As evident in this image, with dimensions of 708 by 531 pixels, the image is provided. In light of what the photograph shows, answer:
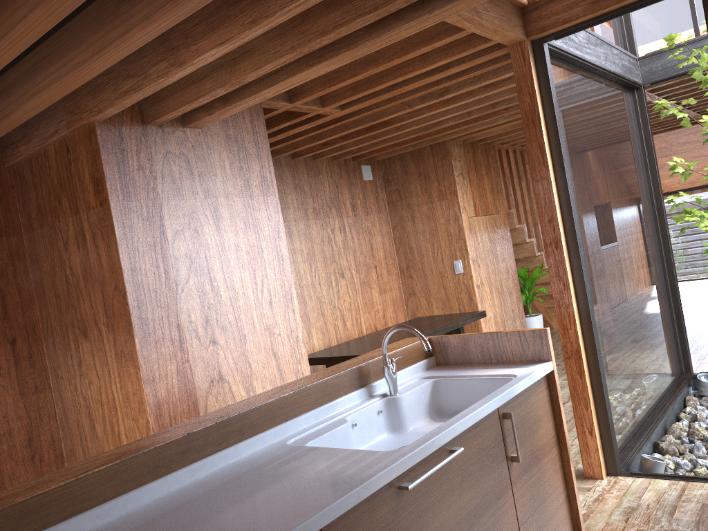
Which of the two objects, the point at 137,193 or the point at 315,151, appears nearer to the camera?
the point at 137,193

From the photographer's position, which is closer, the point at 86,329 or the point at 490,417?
the point at 490,417

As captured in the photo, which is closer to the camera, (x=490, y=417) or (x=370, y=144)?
(x=490, y=417)

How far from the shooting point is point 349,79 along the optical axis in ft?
10.7

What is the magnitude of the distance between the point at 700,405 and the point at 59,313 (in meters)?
4.22

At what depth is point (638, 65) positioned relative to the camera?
186 inches

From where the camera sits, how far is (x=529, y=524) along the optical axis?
2168 millimetres

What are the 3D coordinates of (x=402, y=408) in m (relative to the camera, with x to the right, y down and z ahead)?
(0.15, 0.54, 2.36)

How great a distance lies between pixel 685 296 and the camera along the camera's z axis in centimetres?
883

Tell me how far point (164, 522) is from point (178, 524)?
51 millimetres

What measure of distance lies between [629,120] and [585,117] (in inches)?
41.3

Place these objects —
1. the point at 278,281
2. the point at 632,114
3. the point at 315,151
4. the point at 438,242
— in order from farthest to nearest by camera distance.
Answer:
the point at 438,242
the point at 315,151
the point at 632,114
the point at 278,281

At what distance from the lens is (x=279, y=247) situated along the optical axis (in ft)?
10.8

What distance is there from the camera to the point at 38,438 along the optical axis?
301cm

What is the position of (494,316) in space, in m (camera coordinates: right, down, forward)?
(1.29, 0.47, 6.04)

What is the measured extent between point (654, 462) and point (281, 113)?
118 inches

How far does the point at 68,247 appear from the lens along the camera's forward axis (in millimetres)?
2814

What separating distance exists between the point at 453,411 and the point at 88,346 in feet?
5.51

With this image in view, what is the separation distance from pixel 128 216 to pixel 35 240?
0.72 meters

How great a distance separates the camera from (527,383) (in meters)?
2.24

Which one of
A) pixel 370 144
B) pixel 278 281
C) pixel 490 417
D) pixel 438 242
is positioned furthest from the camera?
pixel 438 242

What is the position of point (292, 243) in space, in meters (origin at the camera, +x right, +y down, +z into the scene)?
(-0.60, -0.22, 5.16)

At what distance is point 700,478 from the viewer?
2952mm
